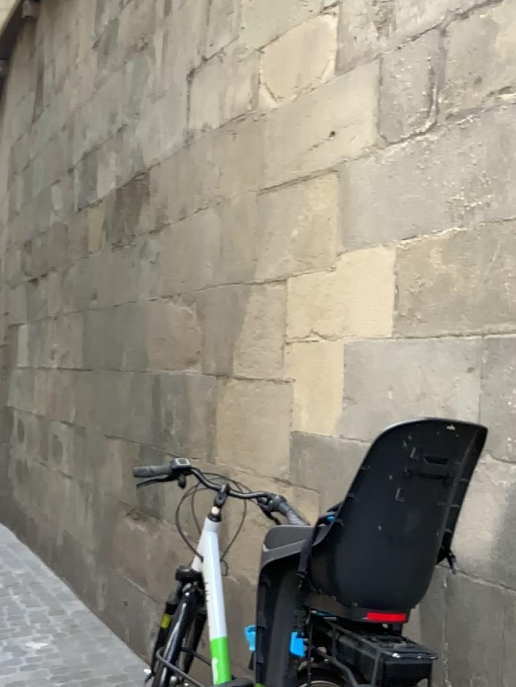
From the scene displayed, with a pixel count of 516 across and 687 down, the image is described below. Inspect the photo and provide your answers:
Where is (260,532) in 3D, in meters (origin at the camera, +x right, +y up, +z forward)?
(0.01, -0.67, 3.33)

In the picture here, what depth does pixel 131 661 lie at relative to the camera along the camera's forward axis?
4.44 m

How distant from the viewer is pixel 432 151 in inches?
98.4

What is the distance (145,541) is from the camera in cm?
442

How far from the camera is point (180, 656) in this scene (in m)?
3.20

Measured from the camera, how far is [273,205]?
3338 millimetres

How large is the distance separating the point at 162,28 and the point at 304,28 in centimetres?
154

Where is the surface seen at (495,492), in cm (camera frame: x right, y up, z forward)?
(55, -35, 220)

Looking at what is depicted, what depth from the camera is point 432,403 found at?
7.93 ft

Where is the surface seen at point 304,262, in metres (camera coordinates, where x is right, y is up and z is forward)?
(0.15, 0.26, 3.11)

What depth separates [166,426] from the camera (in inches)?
169

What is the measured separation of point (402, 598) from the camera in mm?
2118

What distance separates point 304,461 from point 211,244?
1164 mm

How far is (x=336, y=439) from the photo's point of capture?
9.41 feet
